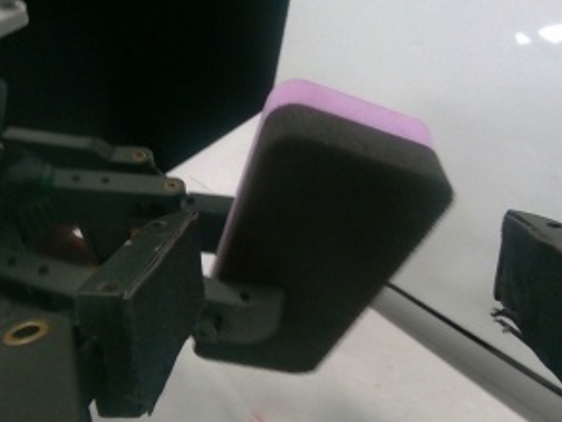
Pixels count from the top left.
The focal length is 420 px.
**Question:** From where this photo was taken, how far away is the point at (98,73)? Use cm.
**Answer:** 73.5

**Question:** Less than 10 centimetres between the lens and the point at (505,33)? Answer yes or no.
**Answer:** No

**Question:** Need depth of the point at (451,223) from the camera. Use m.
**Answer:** 0.192

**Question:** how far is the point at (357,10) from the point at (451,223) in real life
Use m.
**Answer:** 0.146

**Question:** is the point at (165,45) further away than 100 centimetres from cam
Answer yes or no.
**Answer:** No

